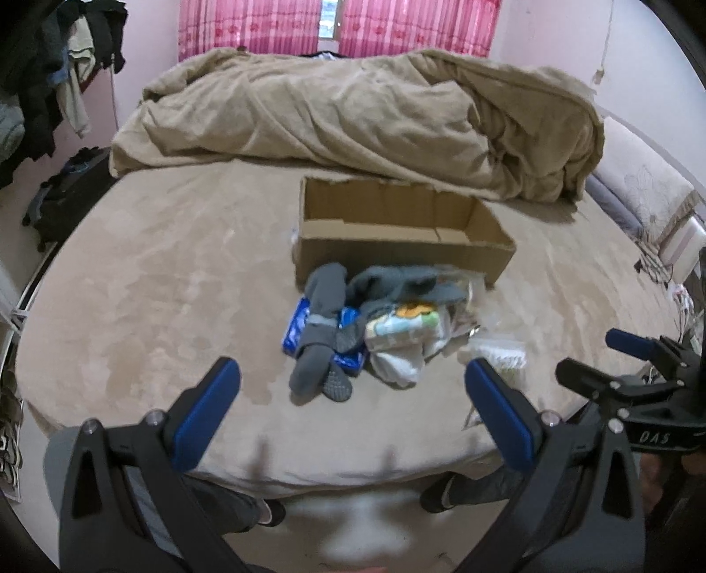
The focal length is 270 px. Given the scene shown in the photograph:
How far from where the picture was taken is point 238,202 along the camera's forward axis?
0.379 meters

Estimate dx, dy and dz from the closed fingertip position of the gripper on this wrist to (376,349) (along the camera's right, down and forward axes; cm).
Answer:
(2.1, 1.8, 8.6)

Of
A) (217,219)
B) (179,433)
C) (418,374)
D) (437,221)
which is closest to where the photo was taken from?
(179,433)

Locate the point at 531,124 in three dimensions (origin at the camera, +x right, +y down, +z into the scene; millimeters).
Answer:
(364, -324, 384)

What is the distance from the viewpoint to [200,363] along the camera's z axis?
216 mm

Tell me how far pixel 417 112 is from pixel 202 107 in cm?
42.2

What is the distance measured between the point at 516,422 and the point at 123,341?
1.067 feet

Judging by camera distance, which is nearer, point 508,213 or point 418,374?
point 418,374

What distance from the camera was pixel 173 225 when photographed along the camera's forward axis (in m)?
0.326

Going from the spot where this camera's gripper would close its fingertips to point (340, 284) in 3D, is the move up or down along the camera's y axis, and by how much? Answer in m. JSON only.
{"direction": "up", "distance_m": 0.035}

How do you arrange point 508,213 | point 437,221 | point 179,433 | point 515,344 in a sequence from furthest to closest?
1. point 508,213
2. point 437,221
3. point 515,344
4. point 179,433

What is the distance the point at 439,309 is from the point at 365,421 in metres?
0.114

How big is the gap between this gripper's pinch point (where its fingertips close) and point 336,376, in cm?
9.7

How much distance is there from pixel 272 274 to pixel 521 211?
558 millimetres

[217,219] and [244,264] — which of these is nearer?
[244,264]

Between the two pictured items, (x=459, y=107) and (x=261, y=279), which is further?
(x=459, y=107)

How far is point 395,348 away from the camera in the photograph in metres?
0.212

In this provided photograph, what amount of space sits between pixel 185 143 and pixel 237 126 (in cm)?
13.2

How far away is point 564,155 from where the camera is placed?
401mm

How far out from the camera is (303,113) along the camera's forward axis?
1.376 feet

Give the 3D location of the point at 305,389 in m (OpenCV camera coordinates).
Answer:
(-0.035, 0.081, 0.197)

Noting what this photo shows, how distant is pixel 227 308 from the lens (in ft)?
0.833

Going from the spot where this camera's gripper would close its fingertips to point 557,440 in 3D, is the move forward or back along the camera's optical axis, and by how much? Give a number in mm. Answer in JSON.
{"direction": "back", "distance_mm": 78}

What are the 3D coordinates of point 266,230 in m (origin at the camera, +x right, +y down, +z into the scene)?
(-0.111, -0.072, 0.341)

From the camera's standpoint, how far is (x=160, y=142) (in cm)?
43.2

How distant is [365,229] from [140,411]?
0.345 m

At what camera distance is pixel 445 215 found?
1.216 ft
